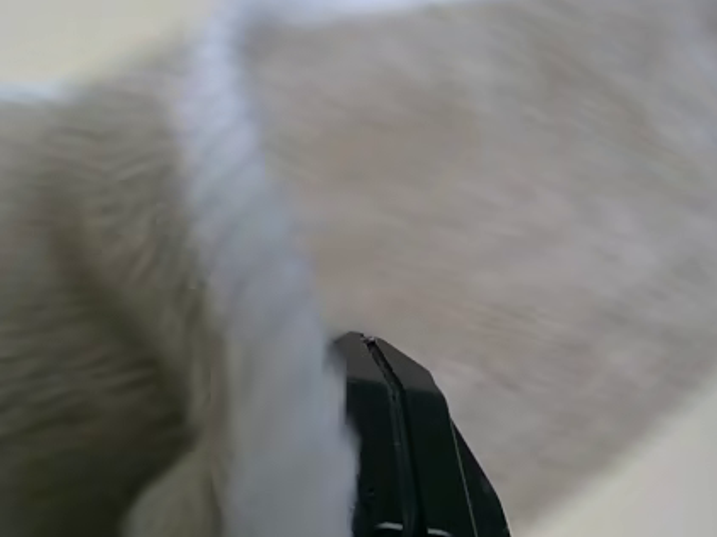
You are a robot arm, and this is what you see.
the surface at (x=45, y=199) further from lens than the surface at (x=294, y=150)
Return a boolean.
False
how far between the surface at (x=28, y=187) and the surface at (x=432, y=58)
10.5 centimeters.
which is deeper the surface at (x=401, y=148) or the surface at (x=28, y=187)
The surface at (x=401, y=148).
